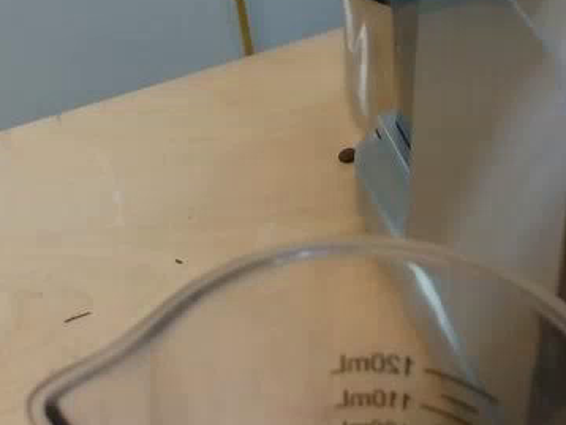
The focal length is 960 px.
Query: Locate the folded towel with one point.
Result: no folded towel in this image
